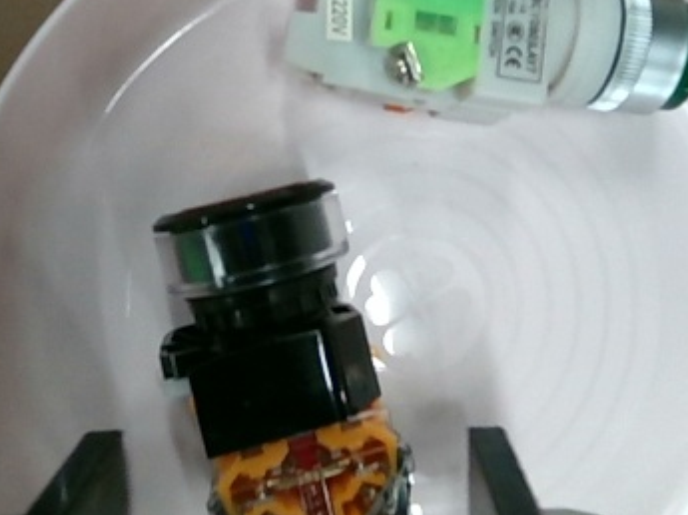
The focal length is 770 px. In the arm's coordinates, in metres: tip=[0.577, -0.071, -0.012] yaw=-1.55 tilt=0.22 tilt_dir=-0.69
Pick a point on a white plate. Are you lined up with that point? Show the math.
White plate: at (627, 292)
Going straight down, the gripper lands at: (294, 458)
Error right in the picture: about 0.074 m
Error up in the picture: about 0.033 m
Picture right, in the arm's axes = (cos(yaw), sin(yaw)) = (cos(-1.55), sin(-1.55)) = (0.021, -1.000)
Picture up, in the arm's axes = (-sin(yaw), cos(yaw)) = (1.000, 0.021)
Move = error right * picture right + error up * picture up = 0.074 * (0.021, -1.000) + 0.033 * (1.000, 0.021) = (0.035, -0.073) m
Goal = tip + move = (0.577, -0.071) + (0.035, -0.073) = (0.612, -0.144) m
Length of the move = sqrt(0.035^2 + (-0.073)^2) = 0.081 m
Lined up (within 0.02 m)? 0.081 >= 0.02, so no
